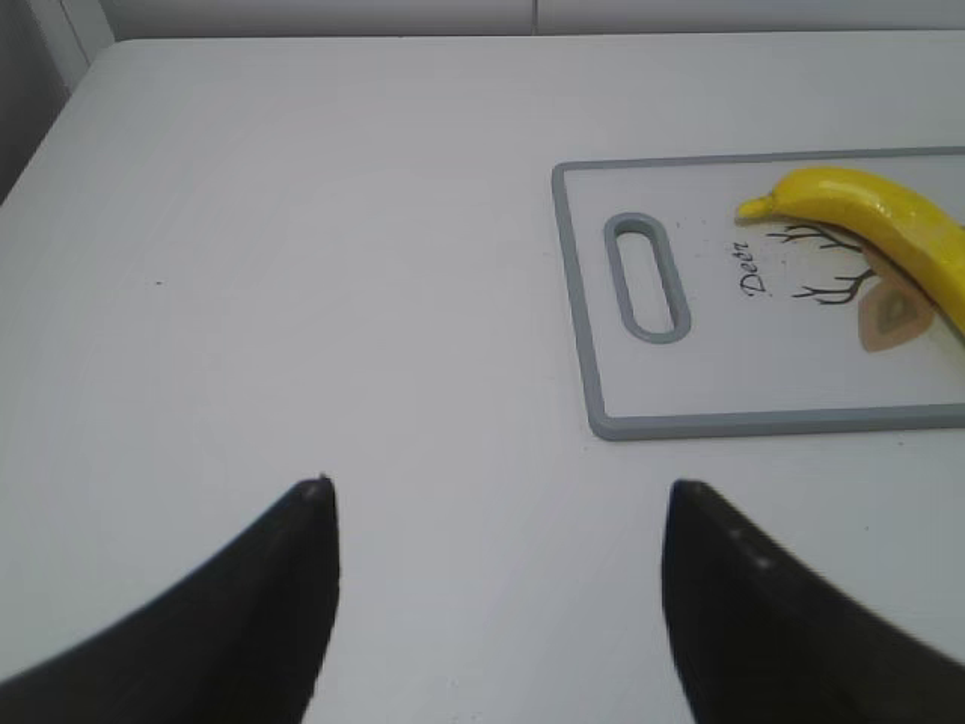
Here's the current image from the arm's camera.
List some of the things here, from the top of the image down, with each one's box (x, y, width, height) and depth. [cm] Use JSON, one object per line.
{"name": "white cutting board", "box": [553, 149, 412, 290], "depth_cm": 41.5}
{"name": "yellow banana", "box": [737, 167, 228, 166], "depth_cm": 43.8}

